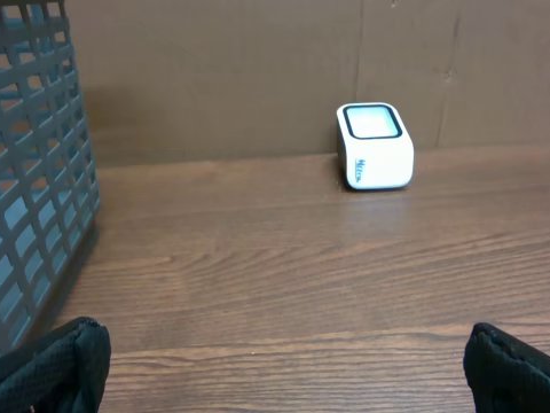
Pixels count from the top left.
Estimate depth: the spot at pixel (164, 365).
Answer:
Approximately 0.284 m.
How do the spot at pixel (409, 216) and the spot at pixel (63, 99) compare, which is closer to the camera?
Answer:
The spot at pixel (63, 99).
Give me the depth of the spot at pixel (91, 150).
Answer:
Approximately 0.398 m.
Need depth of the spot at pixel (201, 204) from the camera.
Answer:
Approximately 0.495 m.
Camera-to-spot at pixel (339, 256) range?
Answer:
Approximately 0.388 m.
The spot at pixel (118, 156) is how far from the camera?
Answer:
Approximately 0.620 m.
